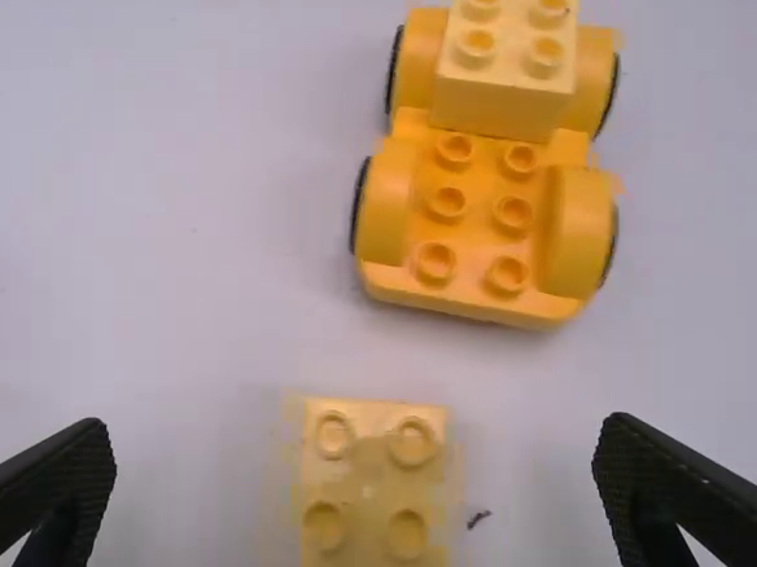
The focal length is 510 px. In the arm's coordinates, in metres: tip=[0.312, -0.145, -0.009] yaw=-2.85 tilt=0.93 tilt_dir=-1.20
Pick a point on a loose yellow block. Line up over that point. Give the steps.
Loose yellow block: pixel (370, 479)
Going straight down, the gripper lands at: (361, 450)
Offset right in the picture ≈ 0.001 m
Offset up in the picture ≈ -0.006 m
Picture right, in the arm's axes = (cos(yaw), sin(yaw)) = (cos(-2.85), sin(-2.85)) = (-0.958, -0.287)
Picture up, in the arm's axes = (-sin(yaw), cos(yaw)) = (0.287, -0.958)
Move = offset right × picture right + offset up × picture up = 0.001 × (-0.958, -0.287) + (-0.006) × (0.287, -0.958) = (-0.003, 0.005) m
New position = tip + move = (0.312, -0.145) + (-0.003, 0.005) = (0.309, -0.140) m
Distance to move = √((-0.003)² + 0.005²) = 0.006 m
Lined up before moving (within 0.02 m)? 0.006 < 0.02, so yes
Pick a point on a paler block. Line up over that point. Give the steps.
Paler block: pixel (503, 69)
Going straight down, the gripper lands at: (361, 450)
Offset right in the picture ≈ 0.037 m
Offset up in the picture ≈ 0.082 m
Picture right, in the arm's axes = (cos(yaw), sin(yaw)) = (cos(-2.85), sin(-2.85)) = (-0.958, -0.287)
Picture up, in the arm's axes = (-sin(yaw), cos(yaw)) = (0.287, -0.958)
Move = offset right × picture right + offset up × picture up = 0.037 × (-0.958, -0.287) + 0.082 × (0.287, -0.958) = (-0.012, -0.089) m
New position = tip + move = (0.312, -0.145) + (-0.012, -0.089) = (0.300, -0.234) m
Distance to move = √((-0.012)² + (-0.089)²) = 0.090 m
Lined up before moving (within 0.02 m)? 0.090 ≥ 0.02, so no
